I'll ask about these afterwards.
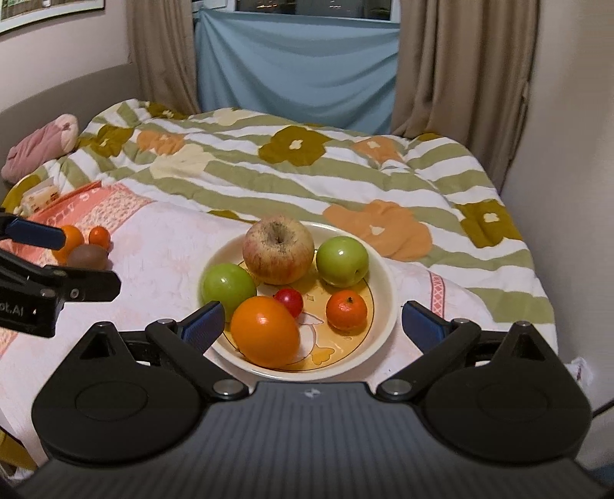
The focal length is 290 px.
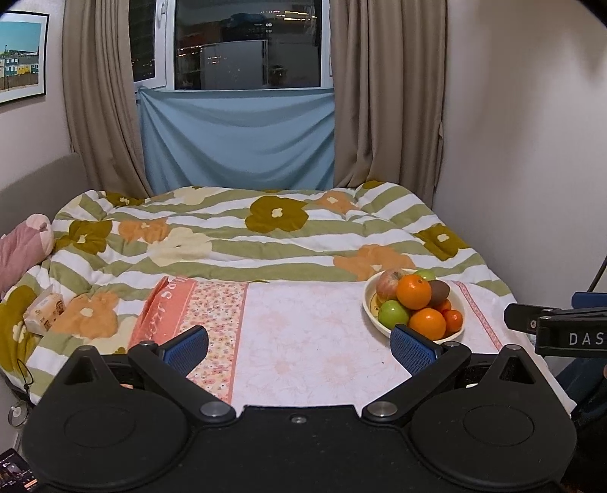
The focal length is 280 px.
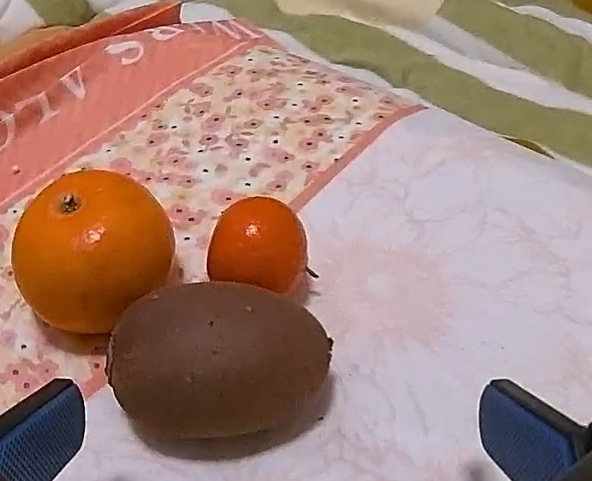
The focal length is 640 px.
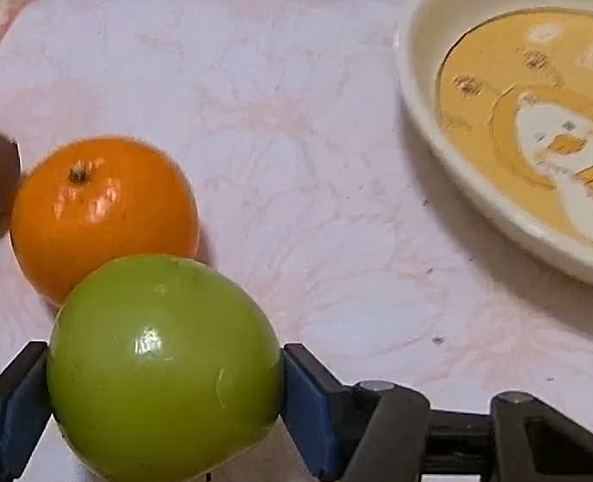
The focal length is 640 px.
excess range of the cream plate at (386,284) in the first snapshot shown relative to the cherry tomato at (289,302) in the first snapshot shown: 4 cm
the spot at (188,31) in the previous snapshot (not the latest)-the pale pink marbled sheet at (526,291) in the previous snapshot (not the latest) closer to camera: the pale pink marbled sheet at (526,291) in the previous snapshot (not the latest)
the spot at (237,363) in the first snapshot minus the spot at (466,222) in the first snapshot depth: -53 cm
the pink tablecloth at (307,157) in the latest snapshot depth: 25 cm
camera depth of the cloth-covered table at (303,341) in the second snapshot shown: 44 cm
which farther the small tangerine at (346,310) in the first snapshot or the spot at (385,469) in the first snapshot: the small tangerine at (346,310) in the first snapshot
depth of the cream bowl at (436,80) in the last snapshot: 26 cm
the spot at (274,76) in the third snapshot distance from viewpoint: 33 cm
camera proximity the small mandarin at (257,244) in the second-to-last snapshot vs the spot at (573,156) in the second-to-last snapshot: the small mandarin at (257,244) in the second-to-last snapshot
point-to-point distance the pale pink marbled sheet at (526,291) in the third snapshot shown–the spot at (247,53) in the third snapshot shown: 21 cm
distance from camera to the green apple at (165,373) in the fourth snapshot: 11 cm
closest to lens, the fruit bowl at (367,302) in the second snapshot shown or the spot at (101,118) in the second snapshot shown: the fruit bowl at (367,302) in the second snapshot shown
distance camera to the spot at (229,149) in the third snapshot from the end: 152 cm
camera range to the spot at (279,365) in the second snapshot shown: 40 cm
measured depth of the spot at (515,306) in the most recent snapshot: 21 cm
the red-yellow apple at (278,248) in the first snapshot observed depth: 27 cm
